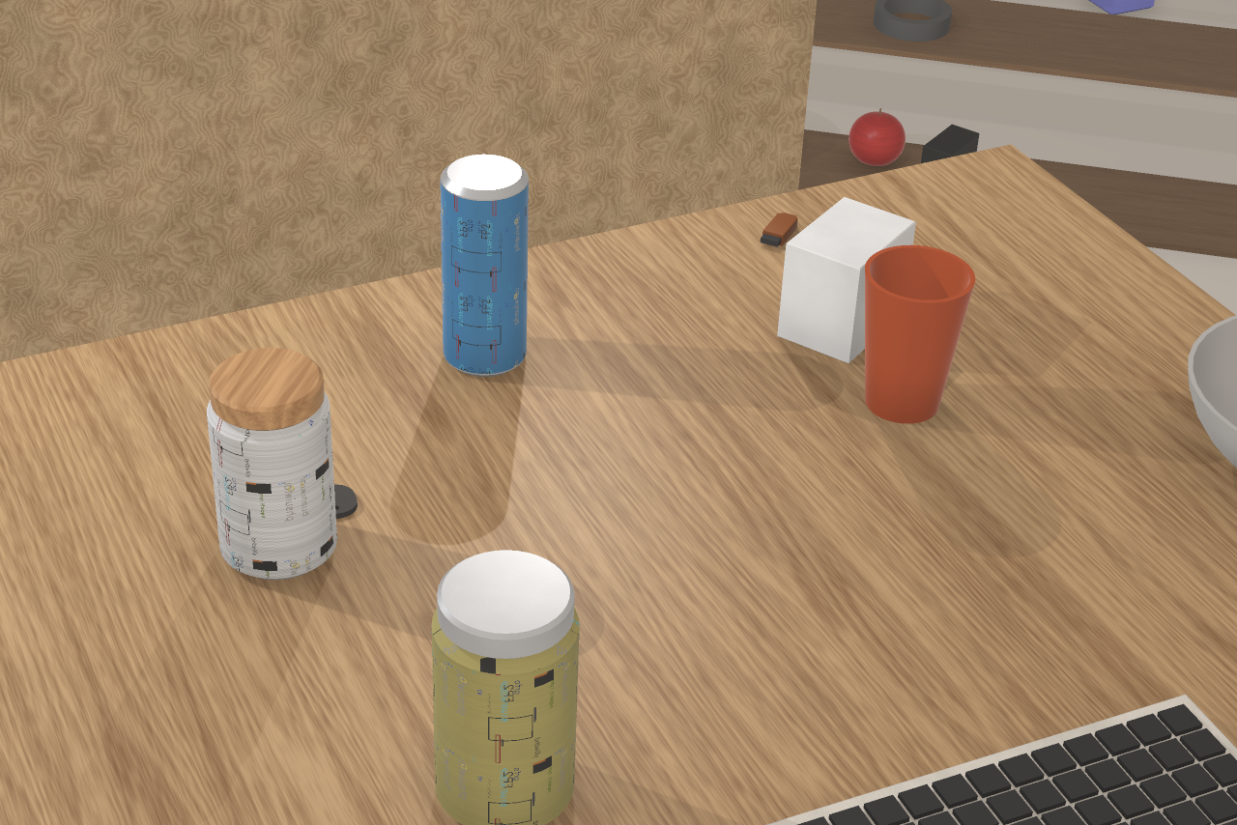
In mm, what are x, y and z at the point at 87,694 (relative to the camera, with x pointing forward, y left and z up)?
(1056, 271, -144)

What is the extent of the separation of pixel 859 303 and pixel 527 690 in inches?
18.39

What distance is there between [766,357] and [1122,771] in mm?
411

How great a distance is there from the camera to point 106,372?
1292 millimetres

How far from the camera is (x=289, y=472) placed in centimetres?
108.8

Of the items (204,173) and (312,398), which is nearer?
(312,398)

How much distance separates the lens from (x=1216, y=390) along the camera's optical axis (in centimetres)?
127.4

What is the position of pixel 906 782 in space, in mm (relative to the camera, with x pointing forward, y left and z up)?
(1006, -140, -180)

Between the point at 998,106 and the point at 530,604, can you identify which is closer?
the point at 530,604

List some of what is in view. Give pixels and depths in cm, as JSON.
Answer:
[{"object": "jar", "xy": [504, 690], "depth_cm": 92.6}, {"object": "can", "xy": [484, 264], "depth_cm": 125.0}]

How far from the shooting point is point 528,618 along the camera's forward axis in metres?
0.92

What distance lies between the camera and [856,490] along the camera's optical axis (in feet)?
4.00

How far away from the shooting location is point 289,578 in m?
1.13

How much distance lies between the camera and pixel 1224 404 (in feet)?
4.19

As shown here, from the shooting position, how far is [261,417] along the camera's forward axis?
3.502 ft

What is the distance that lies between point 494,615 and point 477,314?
0.38 meters

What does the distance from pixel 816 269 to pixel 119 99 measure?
593mm

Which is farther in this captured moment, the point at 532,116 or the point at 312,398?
the point at 532,116
